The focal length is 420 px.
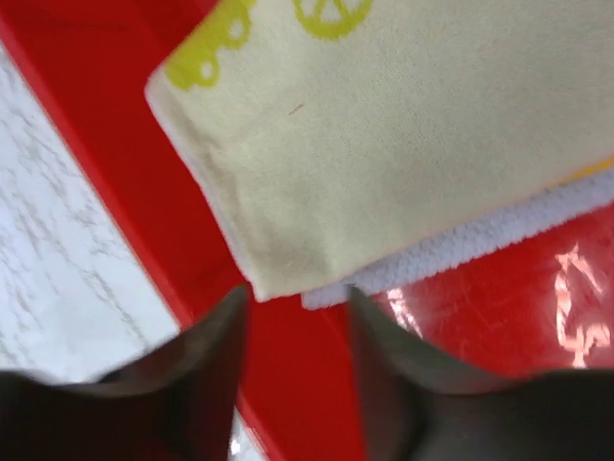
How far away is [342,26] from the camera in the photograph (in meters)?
0.16

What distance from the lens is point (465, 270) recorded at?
193 millimetres

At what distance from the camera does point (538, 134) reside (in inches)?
5.44

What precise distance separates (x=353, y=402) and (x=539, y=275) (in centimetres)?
11.4

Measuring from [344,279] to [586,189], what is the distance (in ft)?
0.34

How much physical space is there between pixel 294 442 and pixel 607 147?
0.566 ft

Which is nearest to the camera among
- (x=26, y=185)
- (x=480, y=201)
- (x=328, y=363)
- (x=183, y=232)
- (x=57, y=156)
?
(x=480, y=201)

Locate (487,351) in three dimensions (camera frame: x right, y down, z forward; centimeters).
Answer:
(8.7, 5.8, 20.0)

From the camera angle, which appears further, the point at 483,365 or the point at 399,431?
the point at 483,365

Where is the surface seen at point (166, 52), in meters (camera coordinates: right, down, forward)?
(-0.080, -0.102, 0.237)

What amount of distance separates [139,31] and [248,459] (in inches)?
12.43

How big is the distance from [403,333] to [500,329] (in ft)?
0.39

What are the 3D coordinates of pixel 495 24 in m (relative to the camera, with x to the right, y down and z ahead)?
(0.061, -0.066, 0.135)

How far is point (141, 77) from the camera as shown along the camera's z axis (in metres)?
0.22

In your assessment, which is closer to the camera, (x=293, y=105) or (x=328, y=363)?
(x=293, y=105)

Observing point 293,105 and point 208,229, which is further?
point 208,229

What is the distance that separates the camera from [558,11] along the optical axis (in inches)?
4.96

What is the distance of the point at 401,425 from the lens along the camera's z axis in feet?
0.22

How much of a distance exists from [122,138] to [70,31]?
0.06 meters

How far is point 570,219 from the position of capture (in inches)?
6.61

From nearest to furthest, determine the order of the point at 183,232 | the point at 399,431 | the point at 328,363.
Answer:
the point at 399,431, the point at 183,232, the point at 328,363

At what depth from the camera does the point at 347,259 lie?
0.18 meters

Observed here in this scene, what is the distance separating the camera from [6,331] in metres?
0.47
